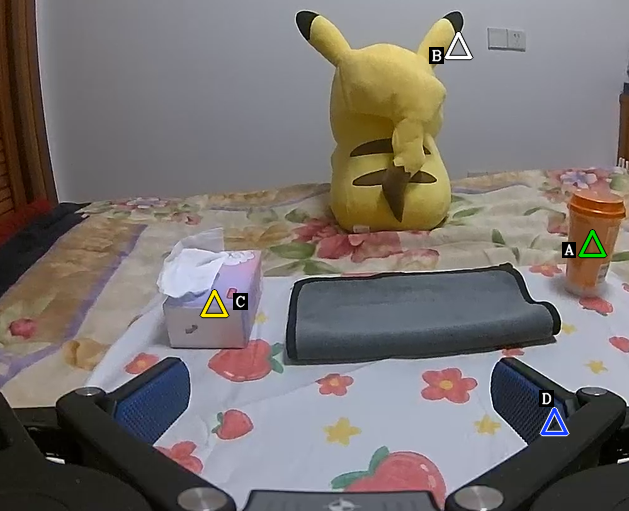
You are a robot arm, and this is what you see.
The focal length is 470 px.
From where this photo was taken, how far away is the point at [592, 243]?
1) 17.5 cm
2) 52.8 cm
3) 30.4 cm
2)
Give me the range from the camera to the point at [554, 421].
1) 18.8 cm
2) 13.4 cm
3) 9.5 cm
3)
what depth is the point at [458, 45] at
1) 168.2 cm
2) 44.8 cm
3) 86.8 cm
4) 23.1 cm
1)
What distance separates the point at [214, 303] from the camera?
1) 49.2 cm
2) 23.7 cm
1)
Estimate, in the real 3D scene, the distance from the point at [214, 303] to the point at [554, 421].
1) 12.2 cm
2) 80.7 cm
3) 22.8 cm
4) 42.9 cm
4)
